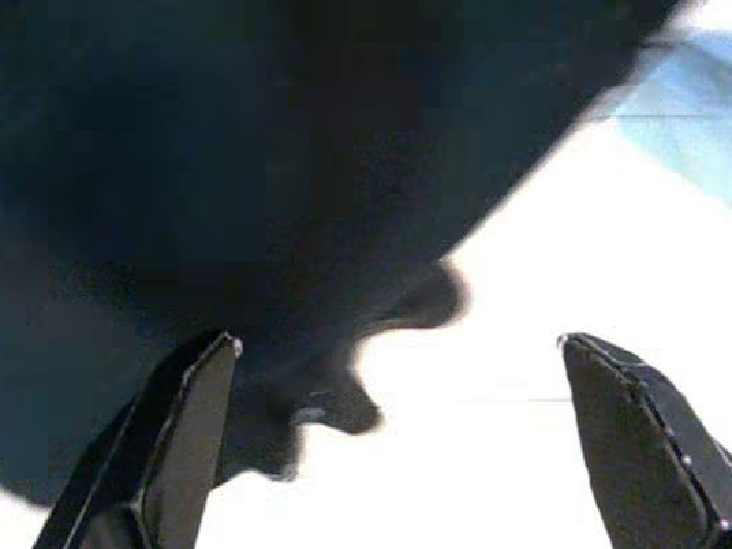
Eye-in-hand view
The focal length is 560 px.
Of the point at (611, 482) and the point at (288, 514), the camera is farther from the point at (288, 514).
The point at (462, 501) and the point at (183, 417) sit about 26 in from each other.
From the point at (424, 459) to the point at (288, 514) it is 7 in.
